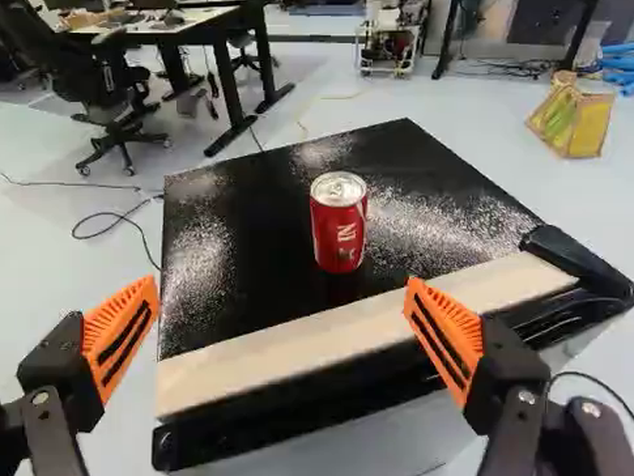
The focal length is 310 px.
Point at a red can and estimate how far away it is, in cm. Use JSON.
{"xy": [339, 224], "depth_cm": 30.8}
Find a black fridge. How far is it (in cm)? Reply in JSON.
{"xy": [229, 296], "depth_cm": 35.8}
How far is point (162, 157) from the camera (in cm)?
220.7
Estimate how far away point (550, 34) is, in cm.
251.6
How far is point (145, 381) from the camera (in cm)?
107.2
